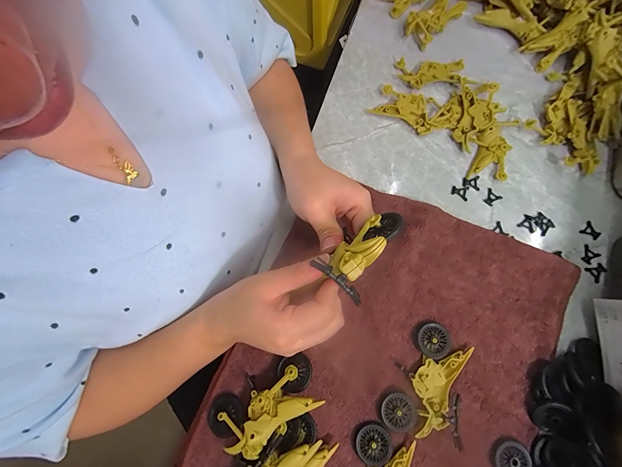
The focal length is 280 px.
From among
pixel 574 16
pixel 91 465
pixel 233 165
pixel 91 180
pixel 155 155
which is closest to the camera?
pixel 91 180

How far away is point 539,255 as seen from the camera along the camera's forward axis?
33.8cm

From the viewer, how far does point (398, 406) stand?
29.6 cm

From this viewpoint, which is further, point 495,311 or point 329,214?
point 495,311

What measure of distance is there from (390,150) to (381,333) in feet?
0.785

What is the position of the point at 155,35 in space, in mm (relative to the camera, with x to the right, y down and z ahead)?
(-103, -132, 186)

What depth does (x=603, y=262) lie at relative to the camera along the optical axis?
344mm

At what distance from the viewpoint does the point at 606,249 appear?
34.7 centimetres

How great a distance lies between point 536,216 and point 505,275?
9.5 centimetres

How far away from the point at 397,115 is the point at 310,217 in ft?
0.791

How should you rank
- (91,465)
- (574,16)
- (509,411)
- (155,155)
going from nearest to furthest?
(155,155)
(509,411)
(574,16)
(91,465)

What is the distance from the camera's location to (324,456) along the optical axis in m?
0.280

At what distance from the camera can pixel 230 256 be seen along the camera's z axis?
27.2cm

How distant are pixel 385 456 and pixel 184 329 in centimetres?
23.9

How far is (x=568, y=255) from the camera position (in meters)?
0.347

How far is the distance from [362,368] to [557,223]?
1.013ft

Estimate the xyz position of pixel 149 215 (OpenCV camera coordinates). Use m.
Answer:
(-0.118, -0.013, 0.204)

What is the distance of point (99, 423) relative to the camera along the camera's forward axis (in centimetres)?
26.4

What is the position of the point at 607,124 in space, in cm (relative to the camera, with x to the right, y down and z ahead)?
(38.3, -14.1, 36.0)

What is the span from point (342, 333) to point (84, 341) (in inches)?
9.51

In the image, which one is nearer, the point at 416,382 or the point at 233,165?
the point at 233,165

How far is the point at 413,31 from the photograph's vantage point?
42.7 cm

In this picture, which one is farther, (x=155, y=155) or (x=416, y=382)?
(x=416, y=382)
